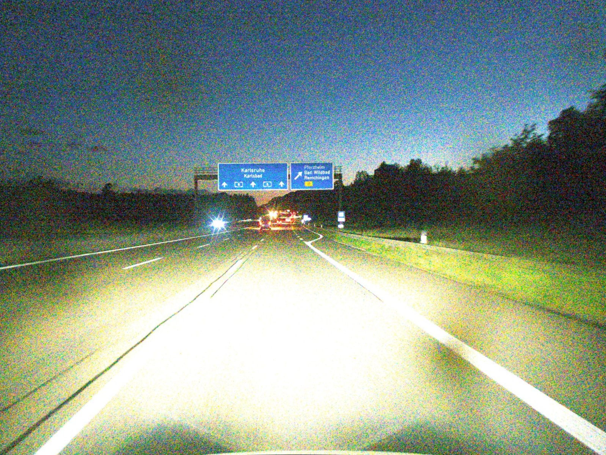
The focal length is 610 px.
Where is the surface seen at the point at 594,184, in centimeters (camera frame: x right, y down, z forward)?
(1446, -205, 3051)

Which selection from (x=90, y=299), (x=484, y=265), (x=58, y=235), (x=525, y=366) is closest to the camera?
(x=525, y=366)

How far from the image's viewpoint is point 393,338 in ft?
26.8

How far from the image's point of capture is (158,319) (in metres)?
9.33

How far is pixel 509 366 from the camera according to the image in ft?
21.9

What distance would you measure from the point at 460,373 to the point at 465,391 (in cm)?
65

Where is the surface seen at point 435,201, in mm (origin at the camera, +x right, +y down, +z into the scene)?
(11513, -2120, 53172)

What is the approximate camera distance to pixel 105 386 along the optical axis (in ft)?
18.1

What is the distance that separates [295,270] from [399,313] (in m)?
8.78

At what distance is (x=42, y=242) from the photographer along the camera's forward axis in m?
25.8

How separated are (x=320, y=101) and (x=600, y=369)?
75.1 metres

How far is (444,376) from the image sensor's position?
244 inches

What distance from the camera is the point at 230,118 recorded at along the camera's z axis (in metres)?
79.6

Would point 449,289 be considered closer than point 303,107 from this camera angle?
Yes

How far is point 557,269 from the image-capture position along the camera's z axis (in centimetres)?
1405

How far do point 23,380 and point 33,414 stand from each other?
1.10 m

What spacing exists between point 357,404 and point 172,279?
11.3 m

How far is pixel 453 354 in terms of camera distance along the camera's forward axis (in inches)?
282

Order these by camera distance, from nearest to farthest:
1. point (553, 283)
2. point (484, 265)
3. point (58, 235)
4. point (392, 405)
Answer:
point (392, 405) < point (553, 283) < point (484, 265) < point (58, 235)

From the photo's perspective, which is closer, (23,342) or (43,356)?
(43,356)

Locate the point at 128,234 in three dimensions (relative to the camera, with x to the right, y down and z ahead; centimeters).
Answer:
(-1160, 44, 4048)

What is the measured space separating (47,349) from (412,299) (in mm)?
7402

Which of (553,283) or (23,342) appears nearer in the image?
(23,342)
